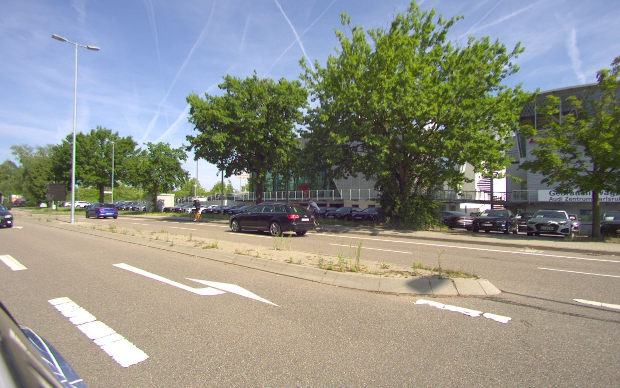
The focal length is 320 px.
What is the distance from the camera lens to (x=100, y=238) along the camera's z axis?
1240 cm

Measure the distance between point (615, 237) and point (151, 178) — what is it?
42.6 metres

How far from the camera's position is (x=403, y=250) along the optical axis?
1026 cm

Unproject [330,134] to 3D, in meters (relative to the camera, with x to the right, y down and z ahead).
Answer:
(1.49, -3.33, 19.04)

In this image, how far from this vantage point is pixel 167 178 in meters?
38.7

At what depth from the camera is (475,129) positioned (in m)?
14.7

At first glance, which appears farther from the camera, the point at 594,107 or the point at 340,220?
the point at 340,220

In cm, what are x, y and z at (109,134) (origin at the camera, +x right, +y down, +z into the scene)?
(-3324, -961, 5482)

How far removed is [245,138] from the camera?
27.1m

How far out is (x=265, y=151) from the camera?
26.2 m

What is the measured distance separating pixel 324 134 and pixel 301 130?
183cm

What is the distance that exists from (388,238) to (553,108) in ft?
29.3

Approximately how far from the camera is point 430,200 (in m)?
20.2

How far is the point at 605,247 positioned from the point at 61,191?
6530 cm

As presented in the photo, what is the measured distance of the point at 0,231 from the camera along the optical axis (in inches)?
647

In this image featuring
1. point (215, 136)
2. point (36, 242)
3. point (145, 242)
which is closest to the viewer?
point (145, 242)

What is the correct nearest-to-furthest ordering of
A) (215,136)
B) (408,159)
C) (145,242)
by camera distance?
(145,242) → (408,159) → (215,136)

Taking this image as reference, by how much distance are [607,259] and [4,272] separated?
15.2 metres

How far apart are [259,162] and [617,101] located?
67.5 feet

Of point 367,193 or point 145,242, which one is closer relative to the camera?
point 145,242

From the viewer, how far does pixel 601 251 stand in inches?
420

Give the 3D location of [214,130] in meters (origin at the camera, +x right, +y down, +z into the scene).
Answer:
(-7.13, -4.77, 25.45)
